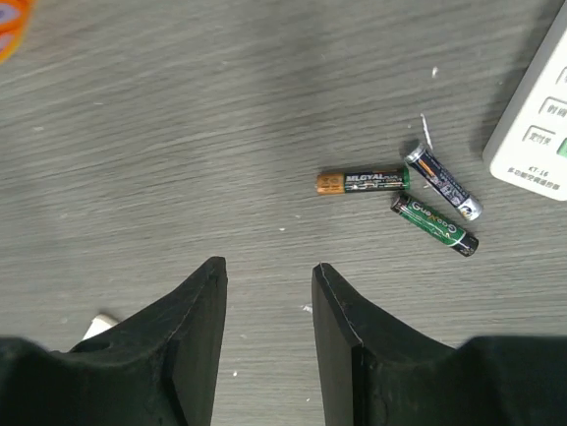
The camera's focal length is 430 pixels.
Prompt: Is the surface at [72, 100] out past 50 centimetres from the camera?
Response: No.

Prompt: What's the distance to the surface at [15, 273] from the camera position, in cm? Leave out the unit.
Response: 28.7

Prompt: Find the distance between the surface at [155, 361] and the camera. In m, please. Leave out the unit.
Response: 0.061

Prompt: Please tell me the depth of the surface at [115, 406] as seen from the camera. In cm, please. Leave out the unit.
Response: 5.2

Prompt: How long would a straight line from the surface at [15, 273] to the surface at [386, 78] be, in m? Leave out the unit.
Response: 0.270

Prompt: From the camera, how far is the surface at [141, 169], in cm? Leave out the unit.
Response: 23.1

